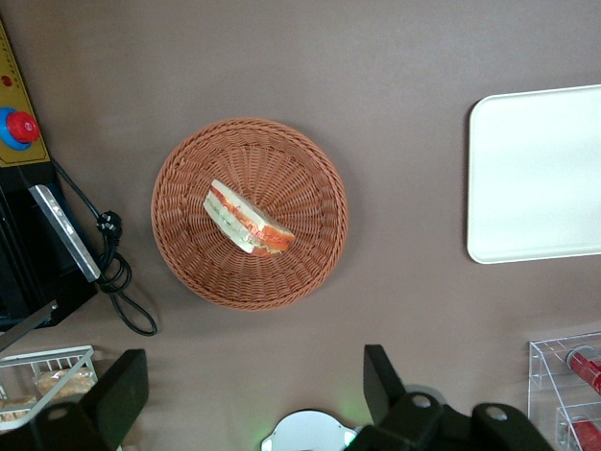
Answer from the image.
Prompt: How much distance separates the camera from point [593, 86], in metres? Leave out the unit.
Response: 0.538

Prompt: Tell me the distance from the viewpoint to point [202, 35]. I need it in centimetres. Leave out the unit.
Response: 53.7

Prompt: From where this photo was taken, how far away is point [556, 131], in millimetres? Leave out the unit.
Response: 558

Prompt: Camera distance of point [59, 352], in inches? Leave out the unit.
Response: 26.8

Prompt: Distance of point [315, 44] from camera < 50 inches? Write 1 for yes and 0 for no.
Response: 1

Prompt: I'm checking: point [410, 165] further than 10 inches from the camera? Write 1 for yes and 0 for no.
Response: 1

